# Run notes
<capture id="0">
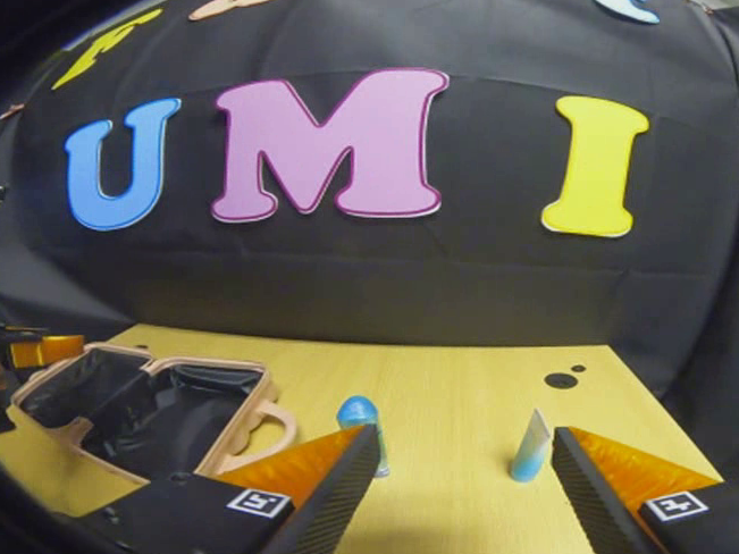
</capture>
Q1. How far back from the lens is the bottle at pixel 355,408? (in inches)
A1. About 10.6 inches.

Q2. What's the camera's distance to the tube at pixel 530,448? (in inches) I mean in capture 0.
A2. About 10.3 inches.

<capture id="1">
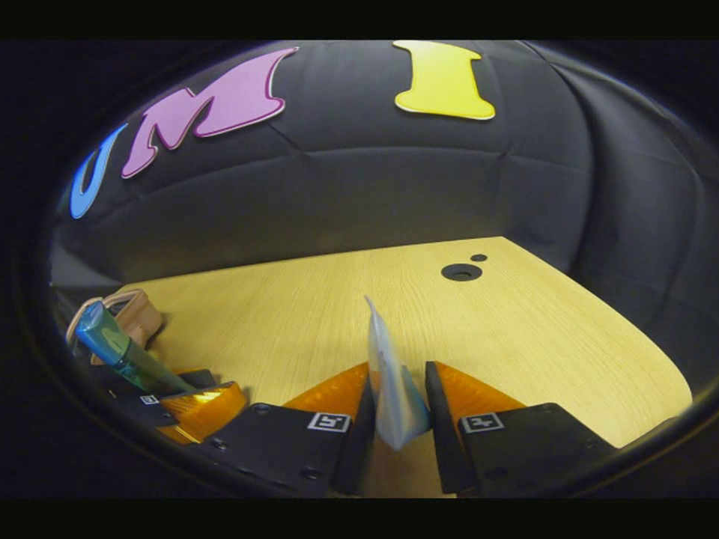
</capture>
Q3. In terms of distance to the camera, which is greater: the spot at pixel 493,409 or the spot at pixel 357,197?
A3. The spot at pixel 357,197.

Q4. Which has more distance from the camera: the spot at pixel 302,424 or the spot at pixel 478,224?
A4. The spot at pixel 478,224.

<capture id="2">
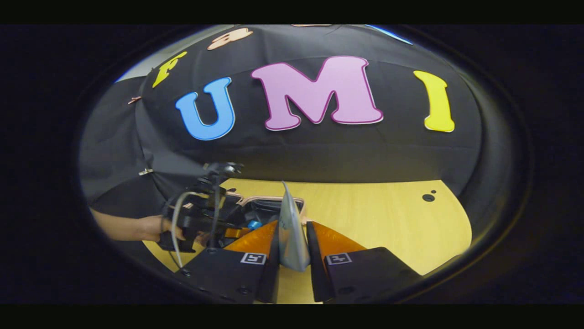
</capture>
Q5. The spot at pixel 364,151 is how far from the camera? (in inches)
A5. About 16.2 inches.

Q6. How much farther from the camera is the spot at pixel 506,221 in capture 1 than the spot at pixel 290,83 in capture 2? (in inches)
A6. 3.8 inches.

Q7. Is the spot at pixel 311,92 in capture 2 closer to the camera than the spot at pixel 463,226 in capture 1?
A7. Yes.

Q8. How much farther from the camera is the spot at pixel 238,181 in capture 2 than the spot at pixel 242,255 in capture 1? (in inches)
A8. 11.3 inches.

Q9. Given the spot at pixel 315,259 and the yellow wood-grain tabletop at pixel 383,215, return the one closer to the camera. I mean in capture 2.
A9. The spot at pixel 315,259.

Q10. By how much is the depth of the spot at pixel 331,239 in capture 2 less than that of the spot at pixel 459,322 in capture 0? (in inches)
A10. 19.3 inches.

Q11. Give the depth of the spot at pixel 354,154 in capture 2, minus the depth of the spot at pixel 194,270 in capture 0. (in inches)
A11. -7.8 inches.

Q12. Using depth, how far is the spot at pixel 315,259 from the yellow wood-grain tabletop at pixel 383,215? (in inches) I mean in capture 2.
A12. About 15.7 inches.

